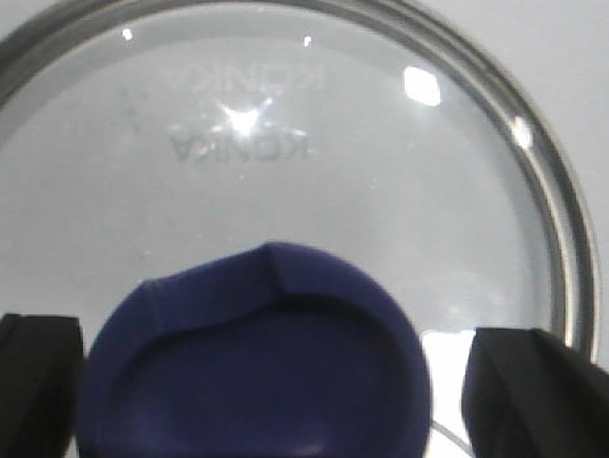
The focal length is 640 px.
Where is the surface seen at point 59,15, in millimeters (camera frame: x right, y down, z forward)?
(-59, -51, 152)

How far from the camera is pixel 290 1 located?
159mm

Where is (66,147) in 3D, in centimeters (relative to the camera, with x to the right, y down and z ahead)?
(-5.9, -2.0, 15.8)

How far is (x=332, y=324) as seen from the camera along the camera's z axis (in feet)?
0.384

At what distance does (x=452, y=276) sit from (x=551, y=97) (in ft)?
0.172

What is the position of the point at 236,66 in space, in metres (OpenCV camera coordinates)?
(-0.017, -0.040, 0.160)

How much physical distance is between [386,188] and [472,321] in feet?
0.141

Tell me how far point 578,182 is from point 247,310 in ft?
0.335

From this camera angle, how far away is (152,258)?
0.536ft

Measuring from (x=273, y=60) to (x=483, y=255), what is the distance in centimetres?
7.4

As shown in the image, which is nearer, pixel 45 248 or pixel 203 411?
pixel 203 411

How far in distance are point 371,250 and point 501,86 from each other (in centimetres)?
5.2

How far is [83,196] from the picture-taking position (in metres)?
0.160

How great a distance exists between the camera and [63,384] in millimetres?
97

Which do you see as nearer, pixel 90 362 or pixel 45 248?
pixel 90 362

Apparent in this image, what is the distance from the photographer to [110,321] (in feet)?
0.353

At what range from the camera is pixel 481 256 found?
0.173m

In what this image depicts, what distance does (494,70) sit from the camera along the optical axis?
6.40 inches

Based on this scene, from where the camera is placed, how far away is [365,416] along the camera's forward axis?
119mm

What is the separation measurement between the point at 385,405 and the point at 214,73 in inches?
3.53

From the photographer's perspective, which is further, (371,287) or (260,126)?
(260,126)
